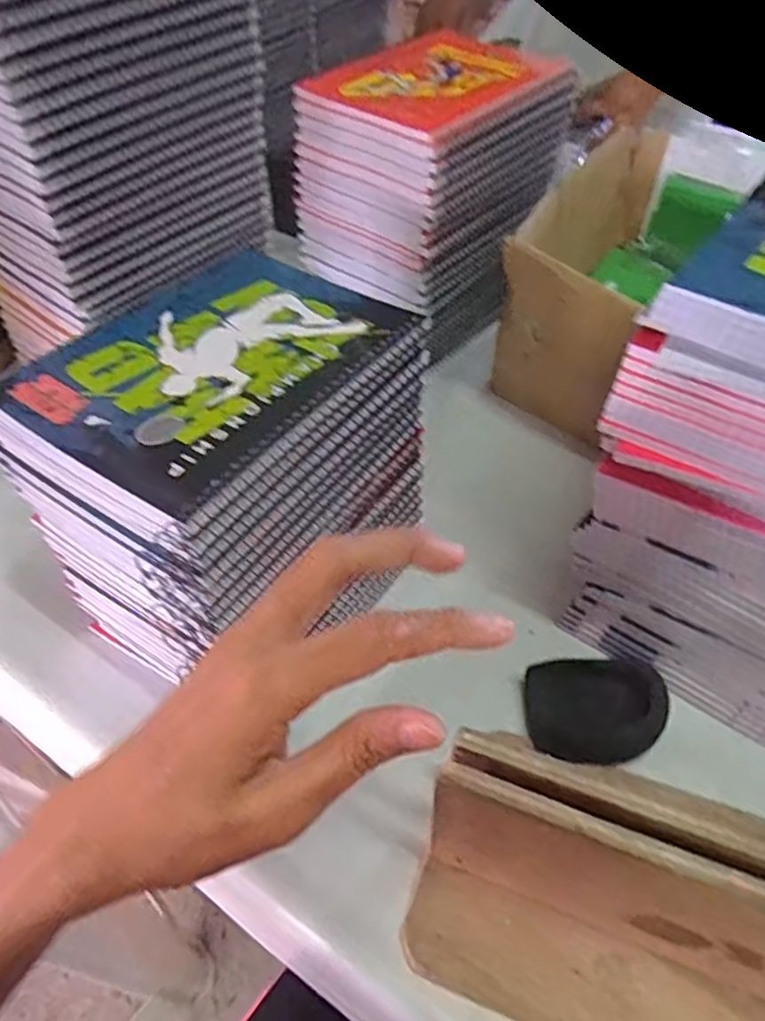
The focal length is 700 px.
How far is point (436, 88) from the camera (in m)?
0.56
